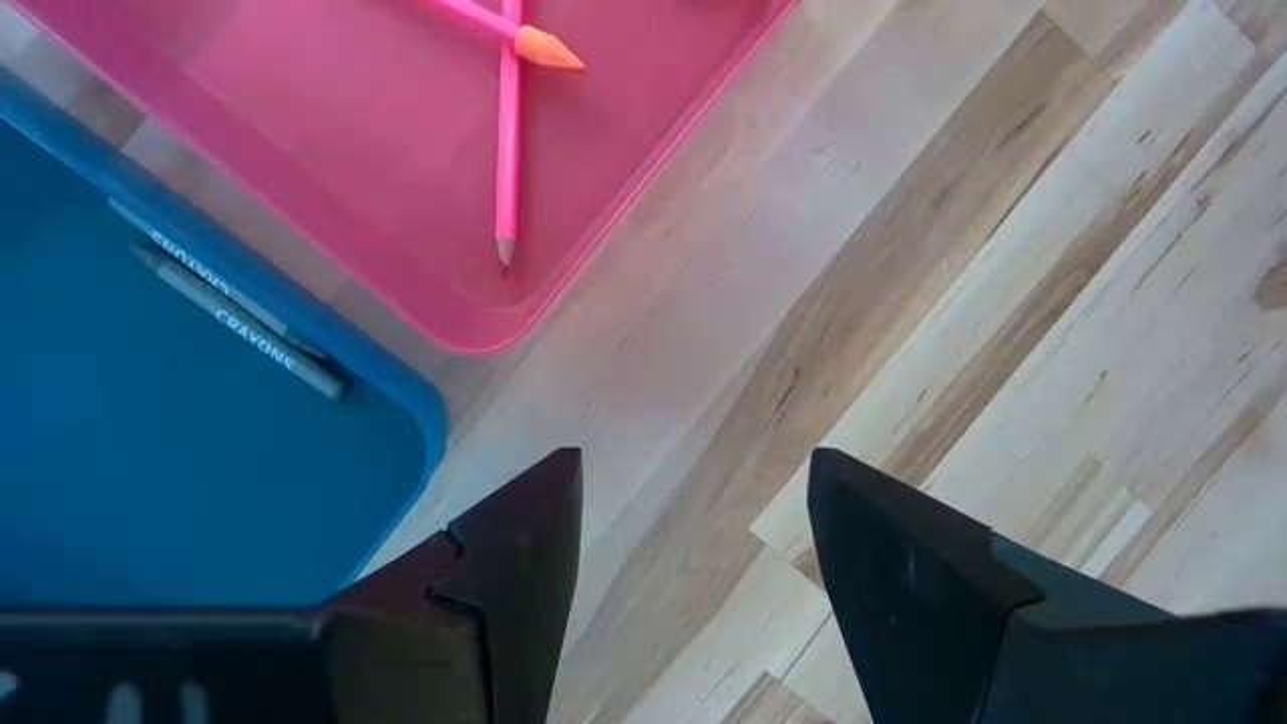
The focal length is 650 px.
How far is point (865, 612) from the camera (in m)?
0.086
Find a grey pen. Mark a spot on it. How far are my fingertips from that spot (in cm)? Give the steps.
Where the fingertips would meet: pixel (708, 482), depth ≈ 11.0 cm
Grey pen: pixel (222, 308), depth ≈ 23.3 cm
Ahead = object depth - fingertip depth = 23.3 - 11.0 = 12.3 cm
Right of the fingertips ≈ -16.4 cm
Down from the fingertips ≈ -4.1 cm
Distance = √(ahead² + right² + down²) = √(12.3² + (-16.4)² + (-4.1)²) = 20.9 cm
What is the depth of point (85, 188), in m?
0.227
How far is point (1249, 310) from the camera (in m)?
0.267
